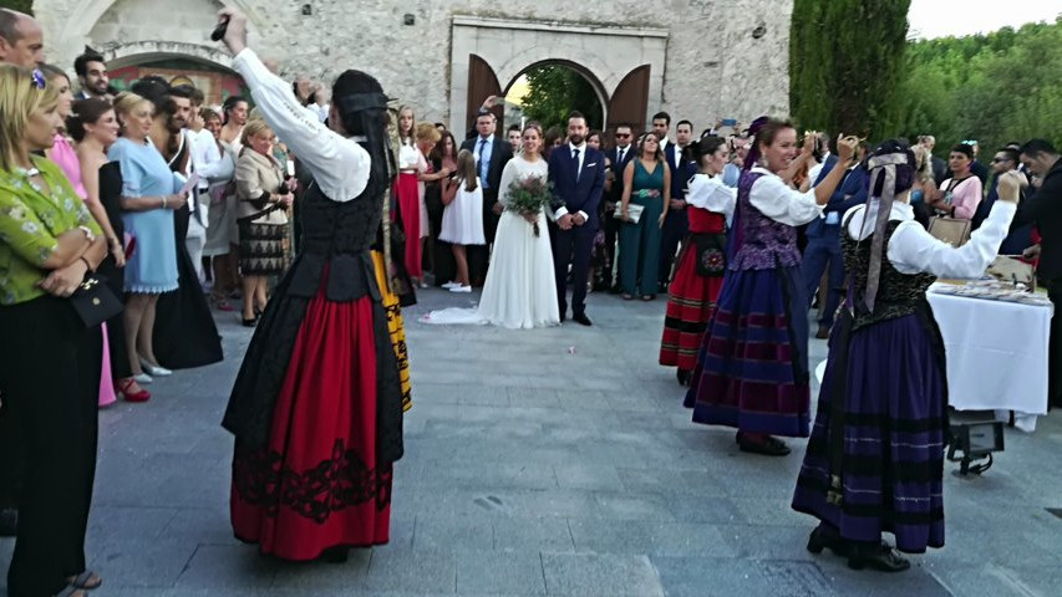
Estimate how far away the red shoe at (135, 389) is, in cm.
537.9
